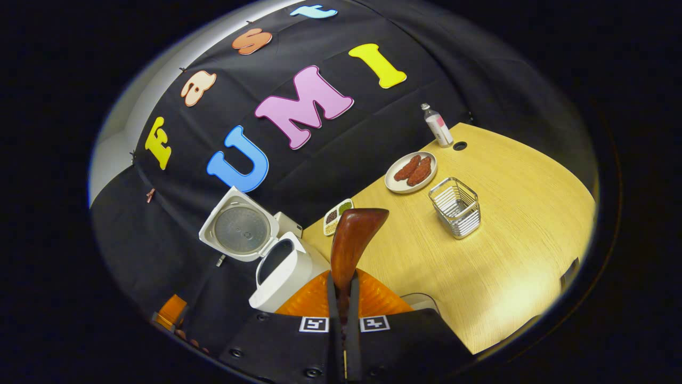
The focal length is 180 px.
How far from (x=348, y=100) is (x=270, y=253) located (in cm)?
72.8

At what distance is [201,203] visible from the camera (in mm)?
700

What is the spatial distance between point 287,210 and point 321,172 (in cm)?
29.6

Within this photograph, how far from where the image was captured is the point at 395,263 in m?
0.37

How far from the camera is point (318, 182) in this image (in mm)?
809

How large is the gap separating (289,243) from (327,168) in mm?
440

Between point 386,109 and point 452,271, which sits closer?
point 452,271

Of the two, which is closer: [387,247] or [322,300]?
[322,300]

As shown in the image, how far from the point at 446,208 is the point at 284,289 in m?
0.41

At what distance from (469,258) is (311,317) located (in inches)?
12.74

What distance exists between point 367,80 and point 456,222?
27.42 inches

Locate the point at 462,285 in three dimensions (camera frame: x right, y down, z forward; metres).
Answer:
(0.221, 0.185, 0.214)

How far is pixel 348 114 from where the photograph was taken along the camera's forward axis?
653 millimetres

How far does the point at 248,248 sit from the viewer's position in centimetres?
49.8

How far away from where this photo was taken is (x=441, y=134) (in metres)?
0.48

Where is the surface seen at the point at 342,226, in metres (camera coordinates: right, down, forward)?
(0.000, 0.021, 0.101)

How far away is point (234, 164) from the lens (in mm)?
698

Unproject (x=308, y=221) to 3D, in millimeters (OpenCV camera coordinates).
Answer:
(-183, 158, 925)

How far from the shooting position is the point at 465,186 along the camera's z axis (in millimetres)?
261

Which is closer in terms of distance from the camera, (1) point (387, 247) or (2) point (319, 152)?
(1) point (387, 247)

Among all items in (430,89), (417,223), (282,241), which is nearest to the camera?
(417,223)

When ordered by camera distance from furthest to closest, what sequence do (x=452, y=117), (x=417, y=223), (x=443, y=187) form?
(x=452, y=117)
(x=417, y=223)
(x=443, y=187)

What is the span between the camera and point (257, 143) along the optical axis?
0.67m
